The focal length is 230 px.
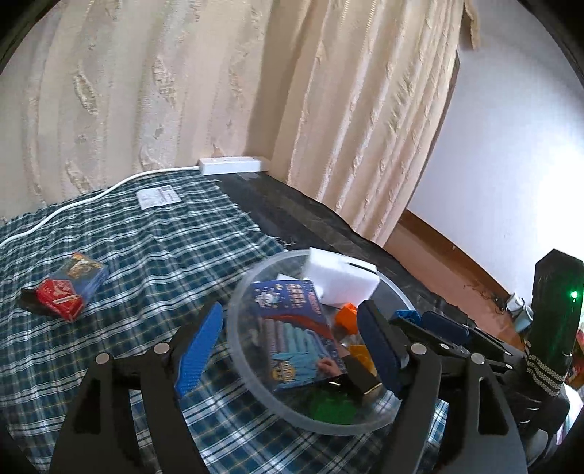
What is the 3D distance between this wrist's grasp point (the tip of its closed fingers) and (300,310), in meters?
0.063

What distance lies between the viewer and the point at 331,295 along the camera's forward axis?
0.256 m

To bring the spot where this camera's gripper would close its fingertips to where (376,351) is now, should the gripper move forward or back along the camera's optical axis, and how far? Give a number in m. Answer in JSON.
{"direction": "back", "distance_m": 0.049}

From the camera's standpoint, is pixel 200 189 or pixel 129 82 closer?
pixel 129 82

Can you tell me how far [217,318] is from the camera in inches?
4.13

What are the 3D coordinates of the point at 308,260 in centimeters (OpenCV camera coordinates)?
(2.3, 1.8, 24.4)

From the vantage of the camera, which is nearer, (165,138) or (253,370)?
(253,370)

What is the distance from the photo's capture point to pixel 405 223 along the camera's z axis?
242.6 cm

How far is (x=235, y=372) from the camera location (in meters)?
0.178

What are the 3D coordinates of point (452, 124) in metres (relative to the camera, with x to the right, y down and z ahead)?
(1.733, -1.254, 1.614)

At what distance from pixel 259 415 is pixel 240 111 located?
0.572 meters

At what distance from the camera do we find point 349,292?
250 millimetres

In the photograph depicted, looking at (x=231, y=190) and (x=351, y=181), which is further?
(x=351, y=181)

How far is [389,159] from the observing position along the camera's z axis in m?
0.935

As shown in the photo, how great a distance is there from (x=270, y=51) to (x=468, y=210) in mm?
2469

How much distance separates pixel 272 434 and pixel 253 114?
61.1 centimetres

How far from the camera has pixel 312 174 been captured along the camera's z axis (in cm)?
64.7

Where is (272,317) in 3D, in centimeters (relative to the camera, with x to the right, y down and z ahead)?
(-1.3, 6.1, 17.9)

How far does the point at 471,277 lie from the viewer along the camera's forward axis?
6.320 ft

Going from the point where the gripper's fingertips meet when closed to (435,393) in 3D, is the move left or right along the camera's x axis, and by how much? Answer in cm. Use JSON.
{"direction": "right", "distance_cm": 4.6}

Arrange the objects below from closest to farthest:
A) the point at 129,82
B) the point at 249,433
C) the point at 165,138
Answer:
the point at 249,433
the point at 129,82
the point at 165,138

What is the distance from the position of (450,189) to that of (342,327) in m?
2.490

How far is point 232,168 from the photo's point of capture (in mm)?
517

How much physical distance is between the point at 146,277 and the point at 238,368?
0.519ft

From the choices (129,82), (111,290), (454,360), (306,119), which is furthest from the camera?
(306,119)

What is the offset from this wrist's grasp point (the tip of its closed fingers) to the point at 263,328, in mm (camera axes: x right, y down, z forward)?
(-19, 34, 41)

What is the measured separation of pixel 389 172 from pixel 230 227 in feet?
3.712
